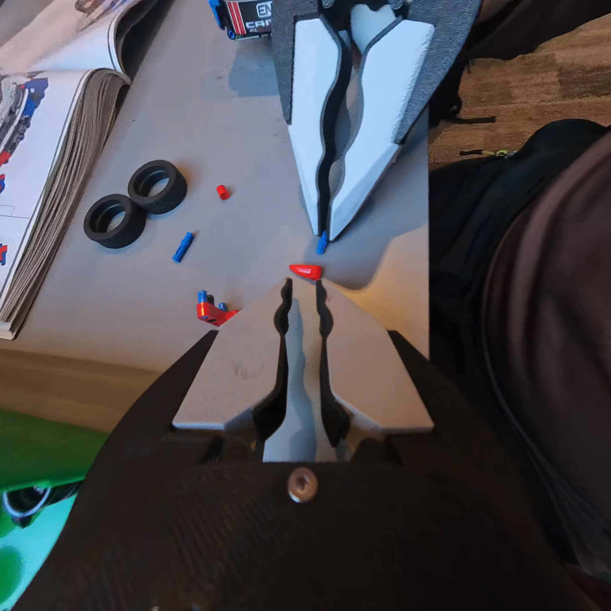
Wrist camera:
Q: Roughly how much farther back than the short blue pin at (321,243) is the part-built model at (248,19)? Answer in inches.
A: 1.3 in
Q: Depth check: is the point at (230,32) in front of the loose blue pin at (183,247) from the camera's point of view?
A: no
Q: Give the depth of the grey table at (198,115) relative to the camera. Answer in inches.
A: 9.2 in
